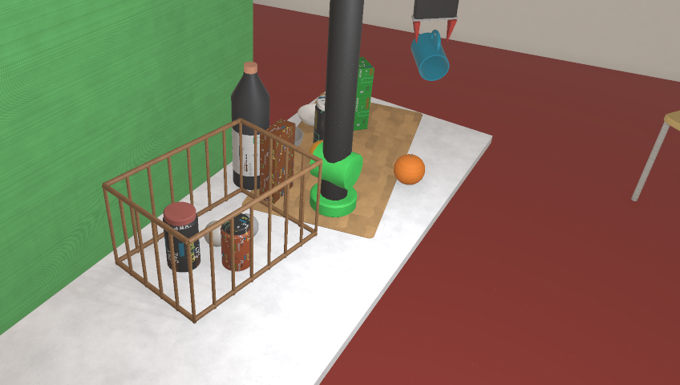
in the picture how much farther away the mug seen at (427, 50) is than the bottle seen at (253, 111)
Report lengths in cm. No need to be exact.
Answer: 28cm
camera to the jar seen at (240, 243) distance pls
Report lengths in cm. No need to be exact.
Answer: 128cm
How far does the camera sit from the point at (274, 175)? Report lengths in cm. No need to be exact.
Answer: 147cm
